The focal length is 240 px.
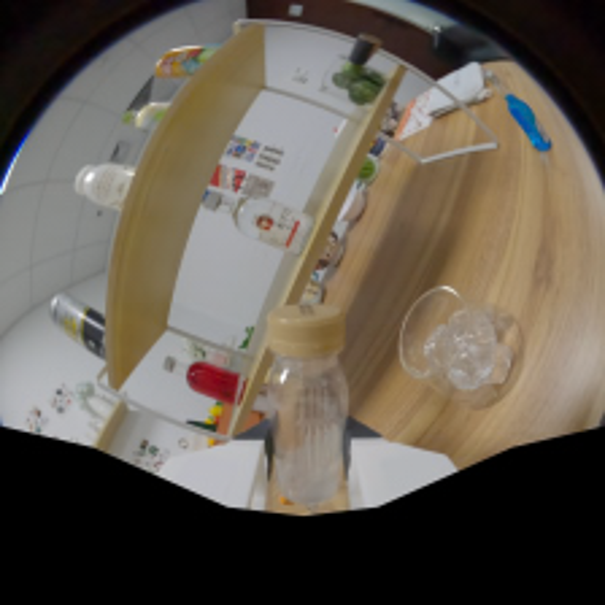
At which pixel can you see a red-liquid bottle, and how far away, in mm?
(214, 382), 236 mm

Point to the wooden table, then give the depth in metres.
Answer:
[460,217], 0.226 metres

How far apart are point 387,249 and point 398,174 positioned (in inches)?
8.22

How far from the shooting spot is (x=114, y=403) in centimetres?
79.0

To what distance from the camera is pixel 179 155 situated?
18.4 centimetres

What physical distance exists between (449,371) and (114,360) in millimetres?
317

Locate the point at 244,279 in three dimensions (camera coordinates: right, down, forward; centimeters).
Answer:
(-51.2, -21.7, 202.9)

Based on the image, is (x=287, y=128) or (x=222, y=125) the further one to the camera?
(x=287, y=128)

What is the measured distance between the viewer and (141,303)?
248mm

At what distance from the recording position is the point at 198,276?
6.473 ft

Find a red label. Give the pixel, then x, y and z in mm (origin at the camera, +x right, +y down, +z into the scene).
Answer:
(263, 217), at (-32, -71, 183)

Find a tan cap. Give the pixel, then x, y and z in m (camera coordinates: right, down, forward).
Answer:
(303,328), at (0.000, 0.009, 0.087)

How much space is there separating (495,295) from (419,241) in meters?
0.17

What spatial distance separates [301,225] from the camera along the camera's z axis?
0.622ft

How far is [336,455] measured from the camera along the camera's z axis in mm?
101

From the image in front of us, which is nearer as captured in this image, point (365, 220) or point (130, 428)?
point (365, 220)

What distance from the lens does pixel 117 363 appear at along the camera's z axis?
0.682ft

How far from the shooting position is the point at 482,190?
191mm

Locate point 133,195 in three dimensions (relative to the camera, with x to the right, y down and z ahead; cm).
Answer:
(-14.5, -9.3, 14.6)

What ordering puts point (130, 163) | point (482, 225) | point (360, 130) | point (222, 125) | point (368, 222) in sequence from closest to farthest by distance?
point (360, 130) → point (482, 225) → point (222, 125) → point (368, 222) → point (130, 163)

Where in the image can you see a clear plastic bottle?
(306, 419)

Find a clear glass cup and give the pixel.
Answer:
(463, 347)

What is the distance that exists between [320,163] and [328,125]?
40.7cm
